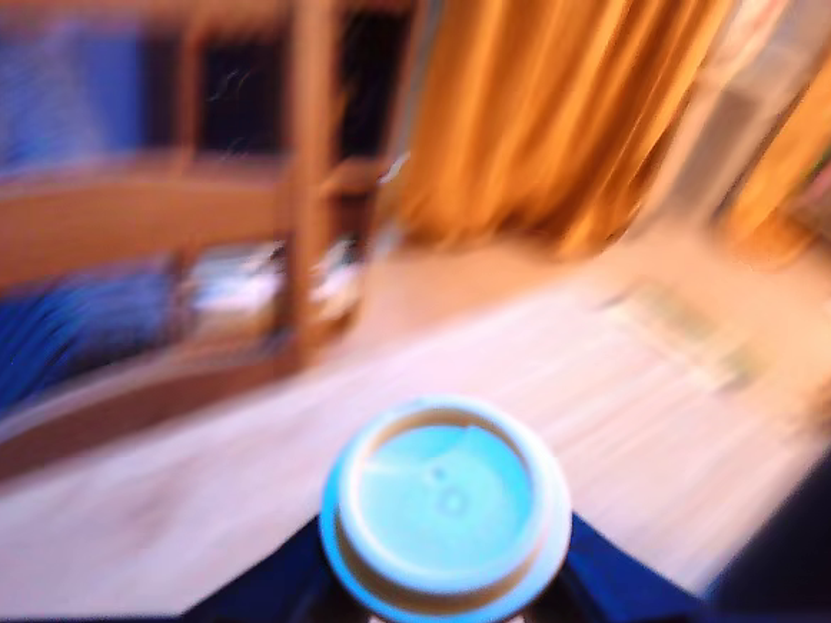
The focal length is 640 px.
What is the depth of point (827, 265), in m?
2.472
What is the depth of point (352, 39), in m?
1.071
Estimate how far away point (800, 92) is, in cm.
203.5
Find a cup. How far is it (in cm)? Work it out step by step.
Pixel: (446, 515)
Endpoints: (360, 431), (530, 601)
Span in the image = √((530 - 360)² + (601 - 431)²) = 240 px
Physical span ≈ 3.3 cm
Distance from the camera = focal length × physical span / span in the image = 640 × 3.3 / 240 = 8.8 cm
